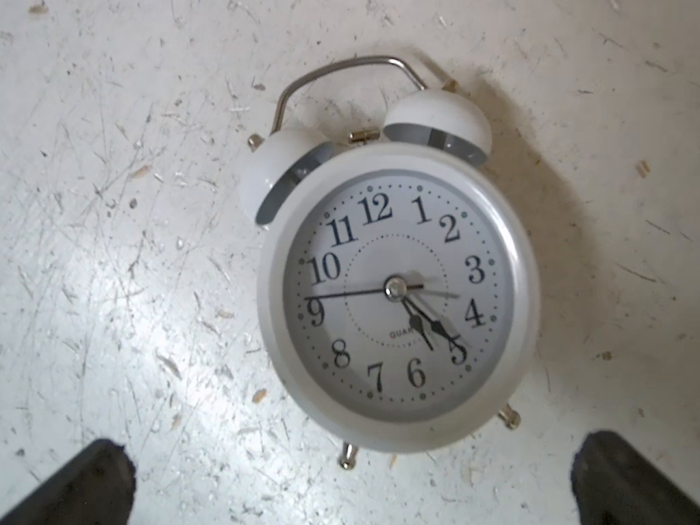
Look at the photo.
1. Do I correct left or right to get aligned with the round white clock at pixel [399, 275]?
Right, judging by the image.
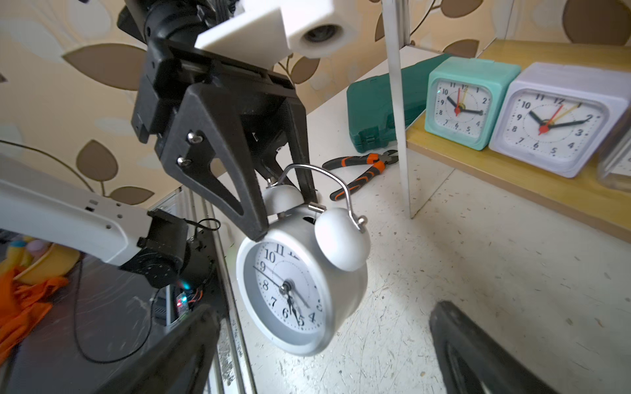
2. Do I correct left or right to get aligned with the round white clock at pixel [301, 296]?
Left, judging by the image.
